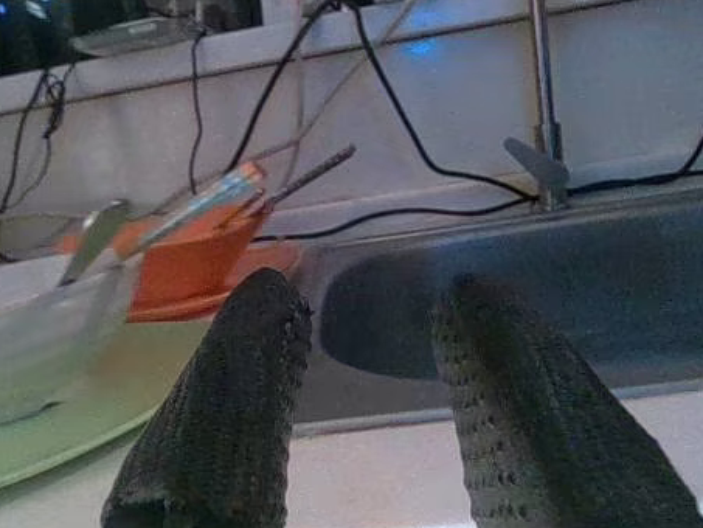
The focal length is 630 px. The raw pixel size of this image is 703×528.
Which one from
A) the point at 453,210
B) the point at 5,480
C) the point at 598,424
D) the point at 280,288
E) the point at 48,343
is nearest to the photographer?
the point at 598,424

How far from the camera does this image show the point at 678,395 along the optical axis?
0.244 meters

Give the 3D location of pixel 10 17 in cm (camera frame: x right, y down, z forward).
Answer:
(-41.4, -29.8, 73.4)

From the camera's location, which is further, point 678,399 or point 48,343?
point 48,343

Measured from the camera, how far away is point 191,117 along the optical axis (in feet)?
2.259

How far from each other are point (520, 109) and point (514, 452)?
66.3 cm

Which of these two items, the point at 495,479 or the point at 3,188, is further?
the point at 3,188

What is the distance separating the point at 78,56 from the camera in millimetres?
666

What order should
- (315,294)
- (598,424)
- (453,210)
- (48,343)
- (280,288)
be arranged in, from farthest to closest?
1. (453,210)
2. (315,294)
3. (48,343)
4. (280,288)
5. (598,424)

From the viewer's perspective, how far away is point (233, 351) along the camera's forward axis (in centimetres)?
7.4

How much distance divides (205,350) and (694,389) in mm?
228

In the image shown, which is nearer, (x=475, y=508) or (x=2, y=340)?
(x=475, y=508)

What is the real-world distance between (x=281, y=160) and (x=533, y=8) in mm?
295

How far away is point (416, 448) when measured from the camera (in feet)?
0.789

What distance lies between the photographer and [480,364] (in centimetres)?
8.0

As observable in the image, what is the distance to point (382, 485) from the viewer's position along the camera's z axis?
0.720 feet

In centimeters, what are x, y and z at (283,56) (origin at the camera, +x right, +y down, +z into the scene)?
(-7.2, -21.8, 65.7)

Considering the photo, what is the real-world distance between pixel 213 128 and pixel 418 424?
1.687ft

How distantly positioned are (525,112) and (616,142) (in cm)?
10.5

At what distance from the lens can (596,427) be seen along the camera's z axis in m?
0.067

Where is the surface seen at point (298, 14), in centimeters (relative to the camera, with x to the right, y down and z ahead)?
(-5.8, -27.1, 68.0)

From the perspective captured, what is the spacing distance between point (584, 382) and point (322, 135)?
0.638m

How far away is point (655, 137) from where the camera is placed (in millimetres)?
690
